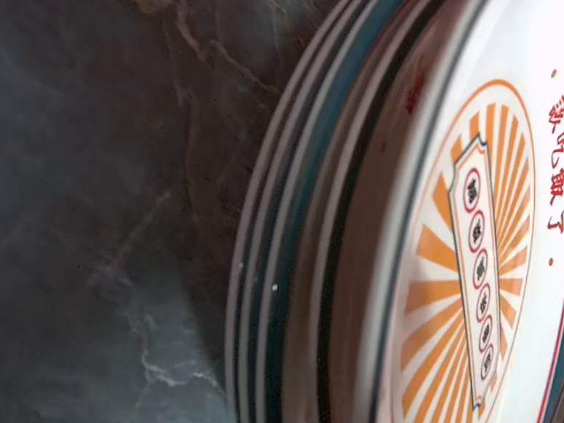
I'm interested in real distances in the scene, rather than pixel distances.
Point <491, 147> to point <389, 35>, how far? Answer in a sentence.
It's about 6.3 cm.
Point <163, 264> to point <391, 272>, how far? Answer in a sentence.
It's about 5.9 cm.
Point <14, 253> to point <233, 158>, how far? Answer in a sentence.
It's about 4.5 cm.
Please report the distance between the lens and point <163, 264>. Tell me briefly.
Around 12.2 cm.
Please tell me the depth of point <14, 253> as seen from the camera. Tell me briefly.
10.5 cm from the camera.
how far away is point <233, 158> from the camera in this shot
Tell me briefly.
Roughly 12.8 cm.
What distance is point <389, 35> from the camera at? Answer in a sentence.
Its depth is about 9.5 cm.
